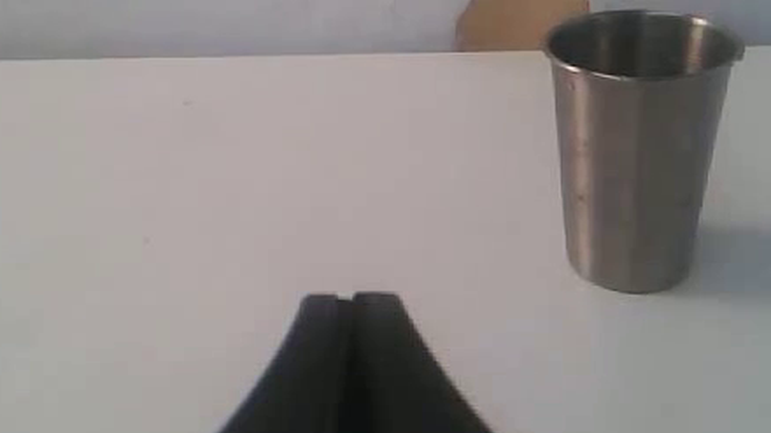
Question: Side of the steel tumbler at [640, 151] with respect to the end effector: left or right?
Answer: right

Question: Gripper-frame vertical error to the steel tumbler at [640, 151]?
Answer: Down: 8.1 centimeters.

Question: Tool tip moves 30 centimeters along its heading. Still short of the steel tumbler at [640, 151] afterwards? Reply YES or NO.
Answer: NO.

